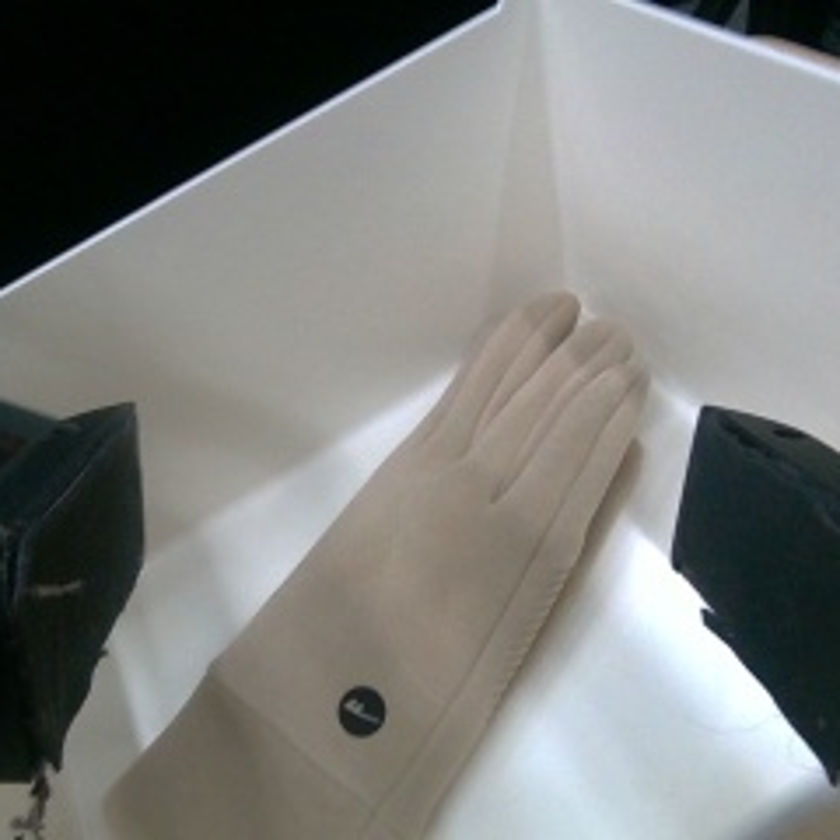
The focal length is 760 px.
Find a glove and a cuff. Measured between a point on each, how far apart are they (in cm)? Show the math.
Glove: pixel (470, 526), depth ~ 24.5 cm
Cuff: pixel (358, 712), depth ~ 23.3 cm
Offset in the image plane ~ 6.6 cm
Depth offset = 24.5 - 23.3 = 1.2 cm
Straight-line distance = sqrt(offset in the image plane**2 + depth offset**2) = sqrt(6.6**2 + 1.2**2) = 6.7 cm
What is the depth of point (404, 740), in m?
0.226
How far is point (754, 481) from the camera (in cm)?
8.4
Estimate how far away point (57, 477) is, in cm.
7.6
